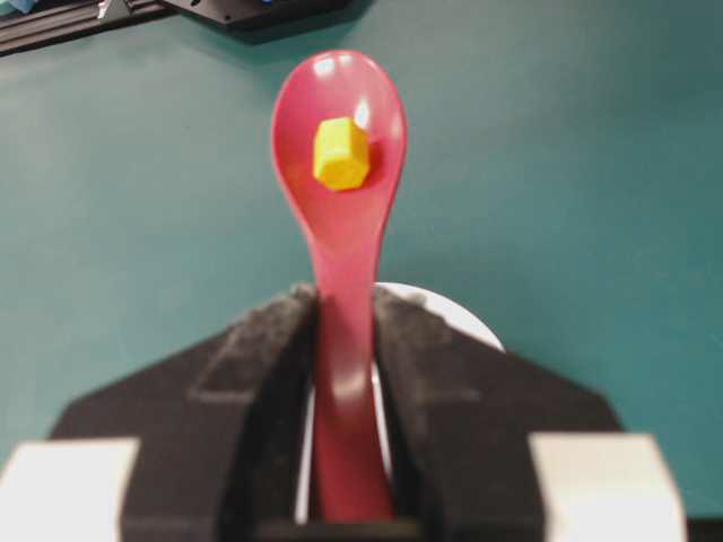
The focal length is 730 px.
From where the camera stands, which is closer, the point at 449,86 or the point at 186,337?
the point at 186,337

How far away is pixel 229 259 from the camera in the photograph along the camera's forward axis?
48.0 cm

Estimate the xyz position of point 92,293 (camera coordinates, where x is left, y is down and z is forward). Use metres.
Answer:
(0.173, 0.007, 0.481)

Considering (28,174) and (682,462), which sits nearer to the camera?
(682,462)

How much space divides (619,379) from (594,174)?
144 mm

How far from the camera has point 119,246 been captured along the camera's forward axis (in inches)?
19.57

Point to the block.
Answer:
(340,153)

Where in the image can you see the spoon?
(340, 181)

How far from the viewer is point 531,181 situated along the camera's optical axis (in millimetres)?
480

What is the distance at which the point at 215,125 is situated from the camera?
0.543m

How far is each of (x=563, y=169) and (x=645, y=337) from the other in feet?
0.418

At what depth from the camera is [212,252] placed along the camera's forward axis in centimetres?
48.5

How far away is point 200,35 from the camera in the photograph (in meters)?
0.595

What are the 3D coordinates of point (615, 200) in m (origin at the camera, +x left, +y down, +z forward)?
(-0.163, -0.051, 0.465)

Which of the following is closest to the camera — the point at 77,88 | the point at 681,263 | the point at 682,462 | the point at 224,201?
the point at 682,462

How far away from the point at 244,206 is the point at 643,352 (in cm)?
26.9

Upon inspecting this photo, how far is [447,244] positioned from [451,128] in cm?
9.7

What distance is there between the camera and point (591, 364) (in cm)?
41.1

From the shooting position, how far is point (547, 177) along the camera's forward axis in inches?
18.91
